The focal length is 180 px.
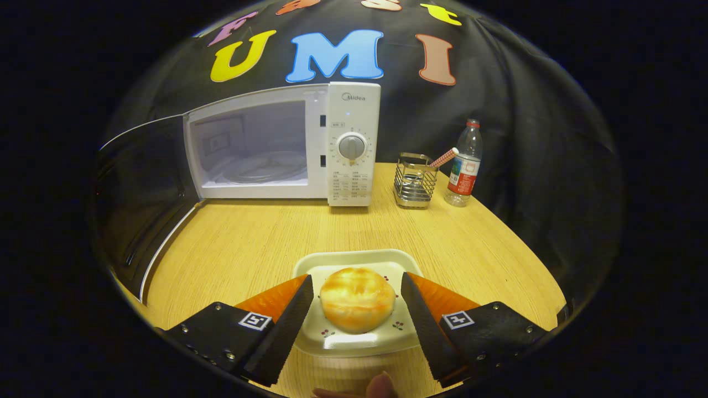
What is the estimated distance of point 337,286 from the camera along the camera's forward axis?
0.135 meters

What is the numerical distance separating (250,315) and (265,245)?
0.623 ft

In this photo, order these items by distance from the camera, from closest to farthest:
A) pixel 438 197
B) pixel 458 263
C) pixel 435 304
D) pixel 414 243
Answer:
pixel 435 304
pixel 458 263
pixel 414 243
pixel 438 197

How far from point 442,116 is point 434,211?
0.415m

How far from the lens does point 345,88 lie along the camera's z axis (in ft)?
0.654

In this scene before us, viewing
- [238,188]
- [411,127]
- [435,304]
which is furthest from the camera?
[411,127]

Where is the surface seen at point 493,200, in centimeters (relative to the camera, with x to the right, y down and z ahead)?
(54.9, -2.4, 58.9)

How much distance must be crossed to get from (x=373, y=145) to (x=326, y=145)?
73 millimetres

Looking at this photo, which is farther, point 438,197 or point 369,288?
point 438,197

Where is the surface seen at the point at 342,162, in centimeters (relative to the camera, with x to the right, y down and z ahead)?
(-2.5, -7.7, 27.2)

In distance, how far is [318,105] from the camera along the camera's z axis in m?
0.222

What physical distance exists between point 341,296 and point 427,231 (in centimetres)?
20.8

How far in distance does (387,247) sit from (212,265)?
26.3 cm

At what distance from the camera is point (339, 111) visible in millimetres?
221

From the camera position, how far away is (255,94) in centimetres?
19.3

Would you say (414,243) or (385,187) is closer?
(414,243)

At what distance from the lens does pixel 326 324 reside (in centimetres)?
13.7

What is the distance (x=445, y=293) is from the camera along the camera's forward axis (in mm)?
100

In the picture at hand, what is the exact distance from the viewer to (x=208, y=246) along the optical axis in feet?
0.695

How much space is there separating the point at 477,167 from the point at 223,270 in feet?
1.630

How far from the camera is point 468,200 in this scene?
0.391m

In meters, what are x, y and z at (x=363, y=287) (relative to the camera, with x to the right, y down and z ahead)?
(0.004, 0.076, 0.135)

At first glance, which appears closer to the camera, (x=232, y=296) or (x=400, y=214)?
(x=232, y=296)
